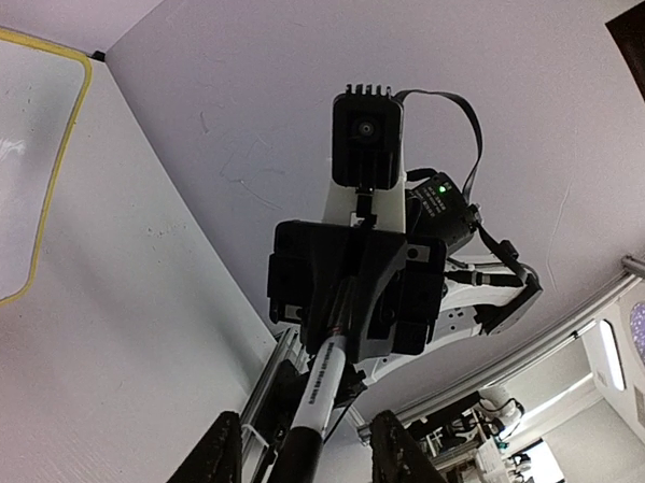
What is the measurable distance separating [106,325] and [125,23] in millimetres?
667

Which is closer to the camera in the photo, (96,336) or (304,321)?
(304,321)

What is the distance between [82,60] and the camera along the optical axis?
0.630ft

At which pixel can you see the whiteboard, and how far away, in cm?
(8,148), 17.2 cm

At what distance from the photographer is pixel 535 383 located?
3.809 m

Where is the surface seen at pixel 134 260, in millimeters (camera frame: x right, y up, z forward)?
(-256, -27, 454)

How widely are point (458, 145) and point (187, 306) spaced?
54.0 centimetres

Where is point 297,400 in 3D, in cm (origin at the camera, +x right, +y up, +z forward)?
(-3.8, -25.4, 54.8)

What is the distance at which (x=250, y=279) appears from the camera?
2.337 feet

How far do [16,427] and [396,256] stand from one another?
313 mm

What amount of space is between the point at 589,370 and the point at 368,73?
499.2 cm

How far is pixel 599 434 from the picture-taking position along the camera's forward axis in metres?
3.502

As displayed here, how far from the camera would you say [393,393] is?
75.2 cm

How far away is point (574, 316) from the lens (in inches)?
25.70

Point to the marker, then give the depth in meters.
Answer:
(325,386), 0.105 meters

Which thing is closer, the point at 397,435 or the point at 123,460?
the point at 397,435

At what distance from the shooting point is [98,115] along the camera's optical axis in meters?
0.532

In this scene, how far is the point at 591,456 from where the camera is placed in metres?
3.418
